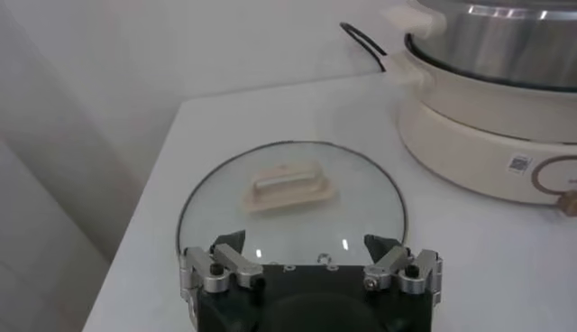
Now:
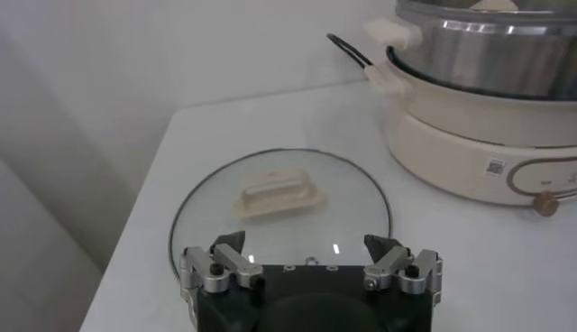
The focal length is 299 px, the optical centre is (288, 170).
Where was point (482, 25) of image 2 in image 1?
[511, 10]
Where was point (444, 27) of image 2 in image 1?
[470, 13]
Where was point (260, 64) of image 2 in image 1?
[270, 55]
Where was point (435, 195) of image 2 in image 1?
[452, 191]
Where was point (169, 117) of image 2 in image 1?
[177, 108]
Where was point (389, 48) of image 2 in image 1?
[408, 36]
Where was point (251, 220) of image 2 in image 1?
[261, 214]
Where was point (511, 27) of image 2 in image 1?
[544, 12]
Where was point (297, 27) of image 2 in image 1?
[309, 16]
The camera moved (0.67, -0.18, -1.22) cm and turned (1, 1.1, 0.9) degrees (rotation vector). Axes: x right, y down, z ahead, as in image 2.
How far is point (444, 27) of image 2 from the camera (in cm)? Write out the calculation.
Same point in image 1: (470, 13)
Lens distortion: small
Corrected for the turn = (470, 13) rotated by (-1, -1.1, -0.9) degrees = (458, 19)
Parallax in x = 458 - 444 = 14 px
Pixels from centre = 458 - 288 = 170 px
Depth = (focal length · move right - pixels from centre · move ahead) / parallax = (299 · 0.67 - 170 · (-1.22)) / 14 = (200.33 - (-207.4)) / 14 = 407.73 / 14 = 29.1 cm
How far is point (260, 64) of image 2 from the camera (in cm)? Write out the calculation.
Same point in image 1: (270, 55)
Lens distortion: small
Corrected for the turn = (270, 55) rotated by (-1, -1.1, -0.9) degrees = (263, 61)
Parallax in x = 263 - 260 = 3 px, too small to triangulate
Depth by eye ≈ 61.8 cm
